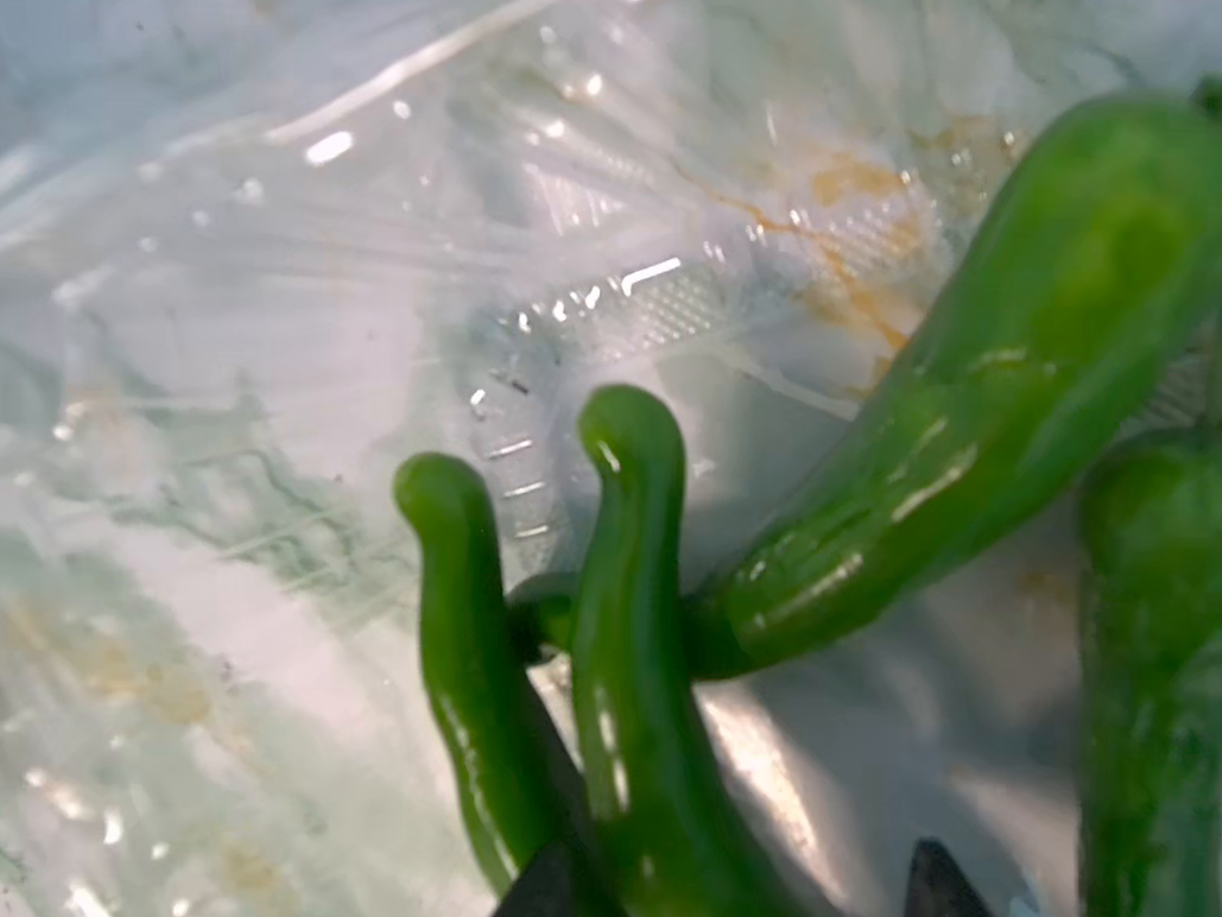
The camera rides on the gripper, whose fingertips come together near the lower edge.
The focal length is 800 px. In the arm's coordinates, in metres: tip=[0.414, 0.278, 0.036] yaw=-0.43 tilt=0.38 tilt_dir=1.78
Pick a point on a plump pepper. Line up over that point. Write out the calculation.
Plump pepper: at (1051, 330)
Spot straight below the gripper: (716, 890)
Offset right in the picture ≈ 0.032 m
Offset up in the picture ≈ 0.062 m
Picture right, in the arm's axes = (cos(yaw), sin(yaw)) = (cos(-0.43), sin(-0.43)) = (0.909, -0.417)
Picture up, in the arm's axes = (-sin(yaw), cos(yaw)) = (0.417, 0.909)
Move = offset right × picture right + offset up × picture up = 0.032 × (0.909, -0.417) + 0.062 × (0.417, 0.909) = (0.055, 0.043) m
New position = tip + move = (0.414, 0.278) + (0.055, 0.043) = (0.469, 0.321) m
Length of the move = √(0.055² + 0.043²) = 0.070 m
Lined up before moving (within 0.02 m)? 0.070 ≥ 0.02, so no
